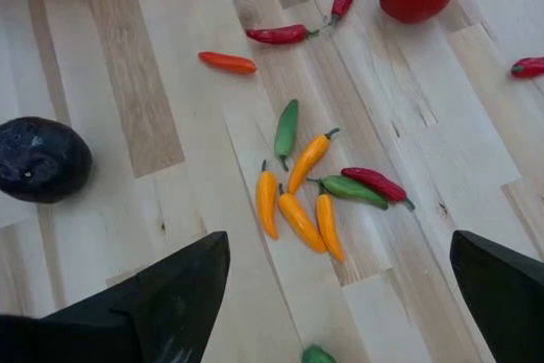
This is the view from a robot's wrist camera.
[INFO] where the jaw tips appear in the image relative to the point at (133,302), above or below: above
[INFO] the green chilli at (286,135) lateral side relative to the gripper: left
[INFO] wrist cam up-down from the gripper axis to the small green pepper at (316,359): down by 14.1 centimeters
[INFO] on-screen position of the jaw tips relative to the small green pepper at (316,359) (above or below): above
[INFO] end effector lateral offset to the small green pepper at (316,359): left by 0.6 centimeters
